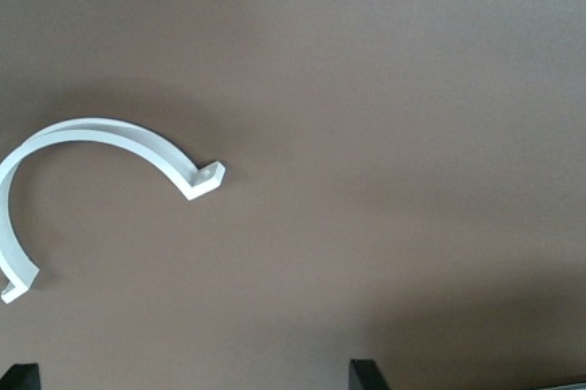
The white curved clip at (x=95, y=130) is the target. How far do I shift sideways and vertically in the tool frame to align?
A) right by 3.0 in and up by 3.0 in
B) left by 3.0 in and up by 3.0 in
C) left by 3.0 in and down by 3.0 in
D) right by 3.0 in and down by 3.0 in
B
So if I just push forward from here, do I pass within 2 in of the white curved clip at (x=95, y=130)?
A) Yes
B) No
B
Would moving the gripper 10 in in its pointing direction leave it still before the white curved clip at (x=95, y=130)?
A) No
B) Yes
A
